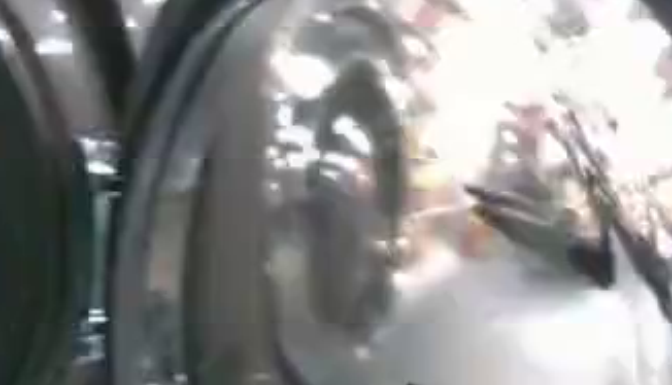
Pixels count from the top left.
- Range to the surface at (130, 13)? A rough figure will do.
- Looks like 52cm.
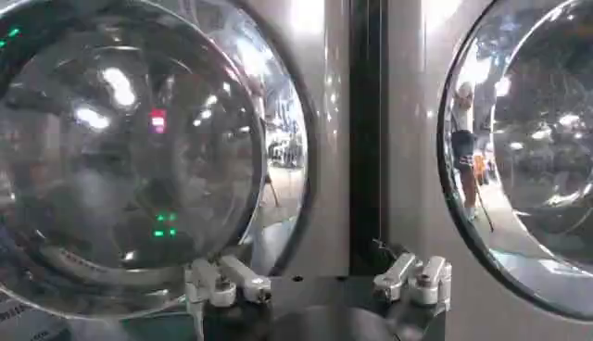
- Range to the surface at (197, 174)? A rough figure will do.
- Looks like 51cm.
